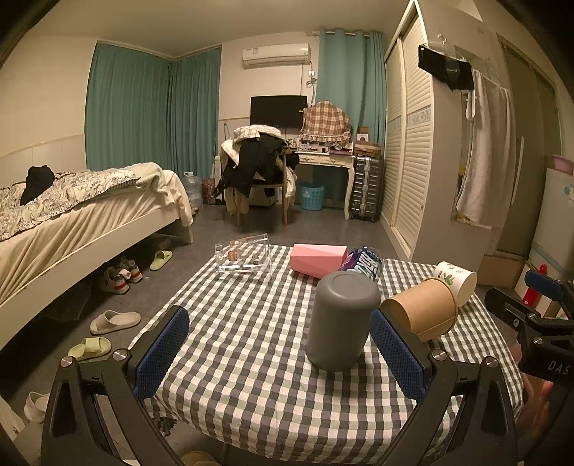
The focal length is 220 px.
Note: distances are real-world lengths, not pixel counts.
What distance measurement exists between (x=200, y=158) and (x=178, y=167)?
1.535 feet

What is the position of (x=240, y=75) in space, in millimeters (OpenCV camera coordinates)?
(-536, -2362, 2355)

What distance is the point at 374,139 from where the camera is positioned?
2.26 m

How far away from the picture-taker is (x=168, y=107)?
2.72m

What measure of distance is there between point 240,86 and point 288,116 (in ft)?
2.83

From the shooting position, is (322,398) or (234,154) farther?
(234,154)

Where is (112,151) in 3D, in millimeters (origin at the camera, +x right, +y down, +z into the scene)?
(-2124, -1204, 2024)

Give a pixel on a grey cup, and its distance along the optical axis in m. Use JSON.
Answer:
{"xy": [341, 319], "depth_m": 0.189}

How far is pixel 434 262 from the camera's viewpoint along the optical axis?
1.17 metres

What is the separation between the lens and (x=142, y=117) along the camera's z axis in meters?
2.32

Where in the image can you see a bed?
(72, 215)

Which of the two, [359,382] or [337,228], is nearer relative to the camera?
[359,382]

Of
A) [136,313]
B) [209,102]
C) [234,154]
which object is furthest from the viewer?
[209,102]

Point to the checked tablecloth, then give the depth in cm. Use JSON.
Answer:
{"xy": [244, 344], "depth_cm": 25.0}

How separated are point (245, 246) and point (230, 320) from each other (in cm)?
13.7

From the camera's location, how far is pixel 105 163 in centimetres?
197.5

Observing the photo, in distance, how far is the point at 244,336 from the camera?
0.26 meters

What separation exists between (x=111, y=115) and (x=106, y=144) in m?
0.40

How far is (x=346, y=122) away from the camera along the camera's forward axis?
2219 millimetres

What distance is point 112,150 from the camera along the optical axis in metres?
2.03
